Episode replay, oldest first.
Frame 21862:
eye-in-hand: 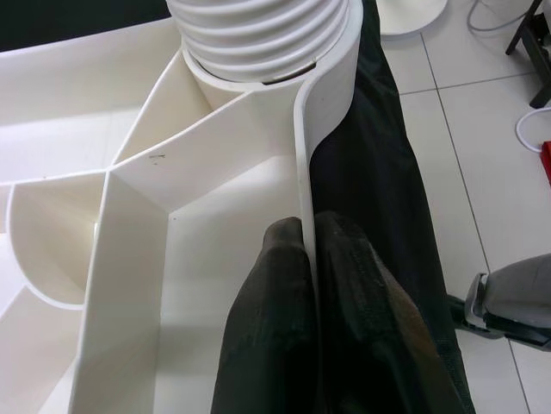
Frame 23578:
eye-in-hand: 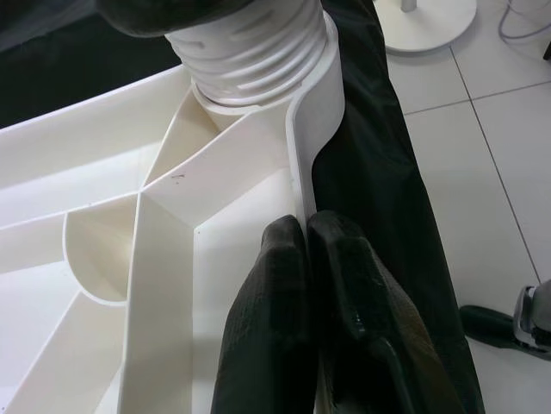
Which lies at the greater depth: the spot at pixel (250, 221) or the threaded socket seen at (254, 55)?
the spot at pixel (250, 221)

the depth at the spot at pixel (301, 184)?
110 mm

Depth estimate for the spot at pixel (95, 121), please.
160 mm

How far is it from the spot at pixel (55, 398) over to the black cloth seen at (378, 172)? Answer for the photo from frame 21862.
146 mm

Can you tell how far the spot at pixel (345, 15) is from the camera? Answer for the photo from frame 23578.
172 mm

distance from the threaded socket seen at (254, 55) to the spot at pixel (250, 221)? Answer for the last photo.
62 mm

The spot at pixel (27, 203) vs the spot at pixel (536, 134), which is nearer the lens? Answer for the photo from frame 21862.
the spot at pixel (27, 203)

